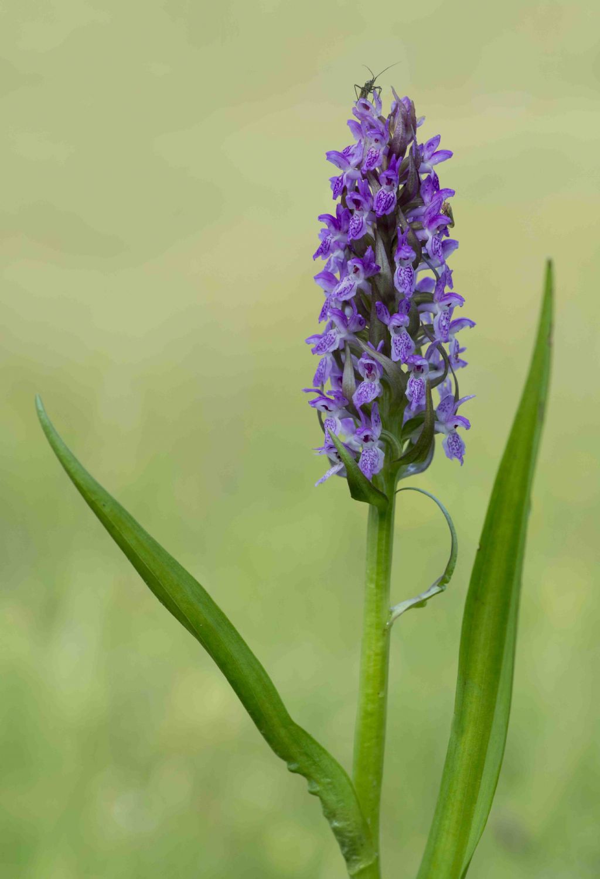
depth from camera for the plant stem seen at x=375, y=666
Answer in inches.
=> ~10.1 in
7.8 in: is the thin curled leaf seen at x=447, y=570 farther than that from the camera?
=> Yes
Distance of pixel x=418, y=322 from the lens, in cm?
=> ~25.2 cm
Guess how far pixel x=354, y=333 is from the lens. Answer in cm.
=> ~25.1 cm
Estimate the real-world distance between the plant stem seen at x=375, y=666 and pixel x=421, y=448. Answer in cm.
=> ~4.5 cm
